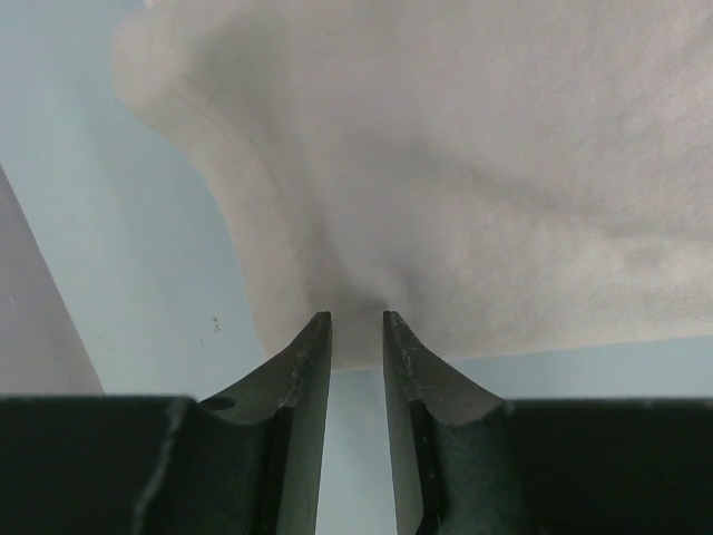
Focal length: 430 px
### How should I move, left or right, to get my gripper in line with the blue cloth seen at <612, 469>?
can't see any blue cloth

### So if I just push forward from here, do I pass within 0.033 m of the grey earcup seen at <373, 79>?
no grey earcup in view

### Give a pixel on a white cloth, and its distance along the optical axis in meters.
<468, 167>, 0.13 m

